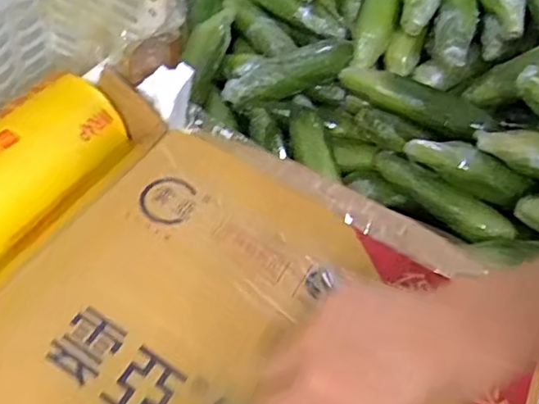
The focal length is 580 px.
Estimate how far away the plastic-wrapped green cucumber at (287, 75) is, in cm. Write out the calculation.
Endpoints: (221, 93), (352, 53)
True size ≈ 18.5 cm
Size in the image = √((352 - 221)² + (93 - 53)²) = 137 px
Distance = focal length × true size / size in the image = 580 × 18.5 / 137 = 78.3 cm
